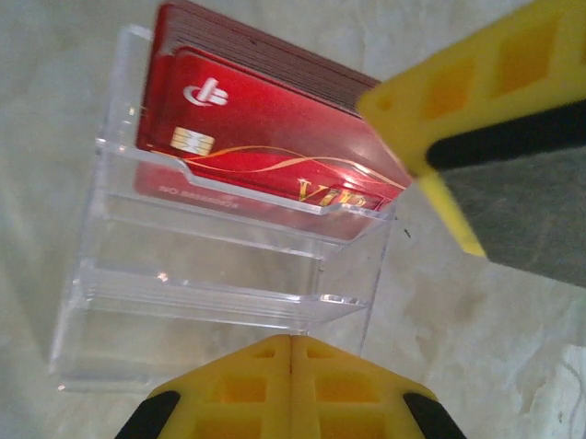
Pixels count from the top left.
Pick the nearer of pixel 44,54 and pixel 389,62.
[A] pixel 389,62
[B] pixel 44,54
B
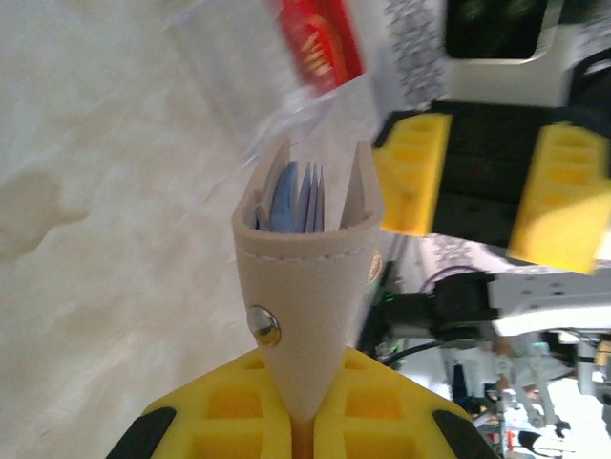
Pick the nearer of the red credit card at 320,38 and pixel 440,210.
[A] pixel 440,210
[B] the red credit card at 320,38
A
